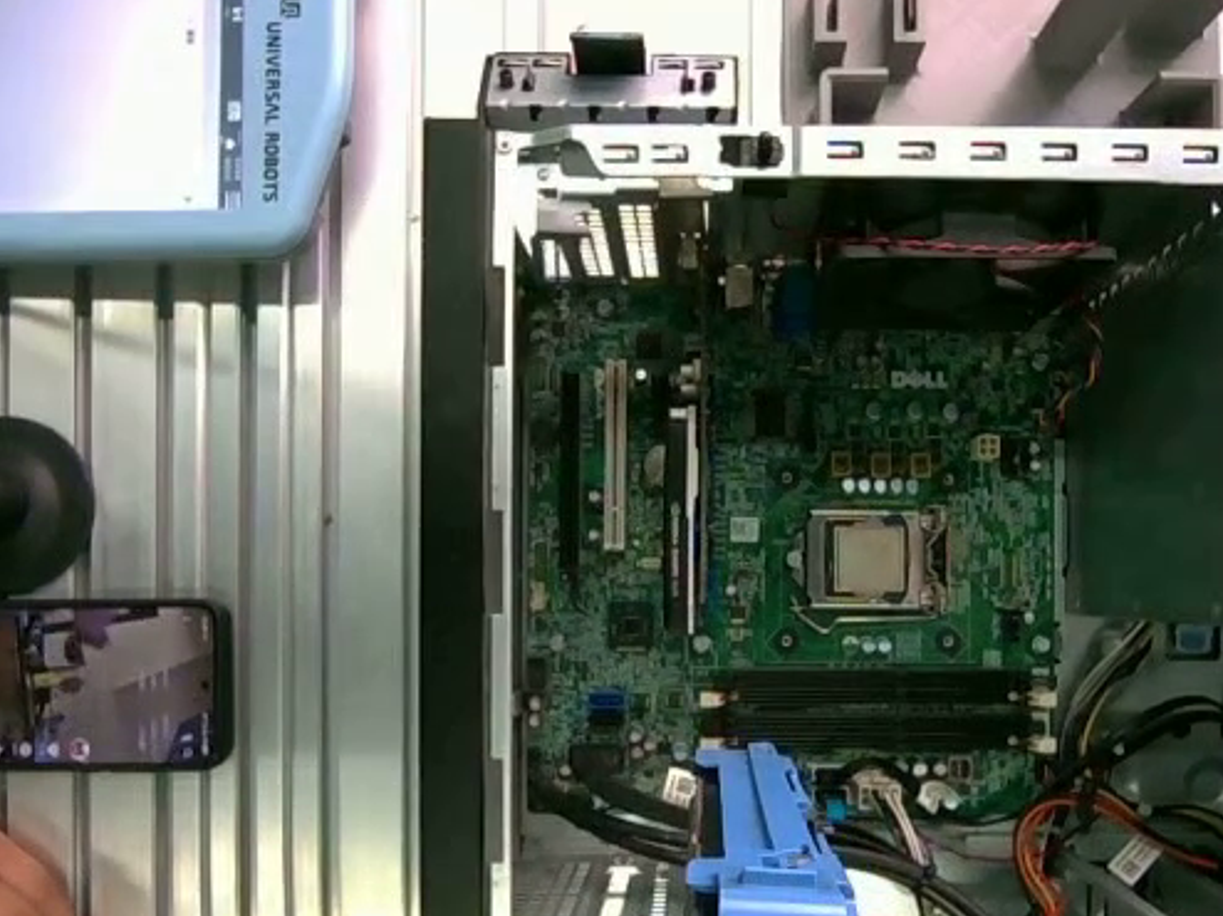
With x increasing toward the image's left edge, which of the CPU socket or the phone has the smaller x? Answer: The CPU socket
To carry something from the CPU socket over to the phone, which direction in the camera image does the arm travel, right or left? Answer: Left
